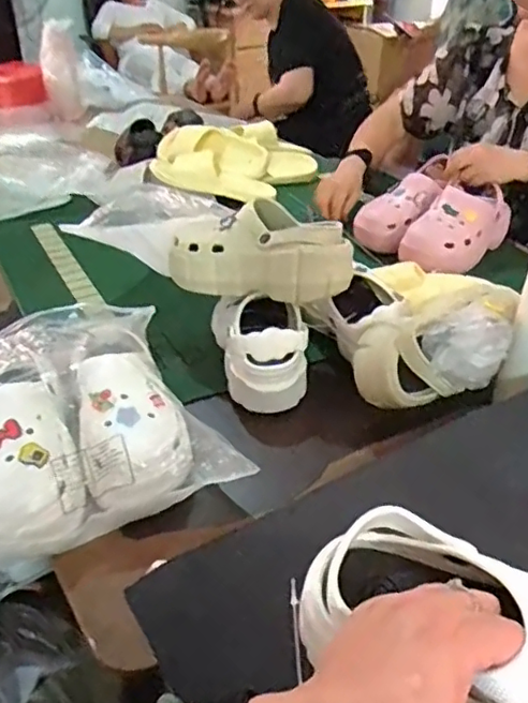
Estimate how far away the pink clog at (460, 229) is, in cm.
113.8
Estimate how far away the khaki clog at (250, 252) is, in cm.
84.2
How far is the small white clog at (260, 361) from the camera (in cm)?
83.5
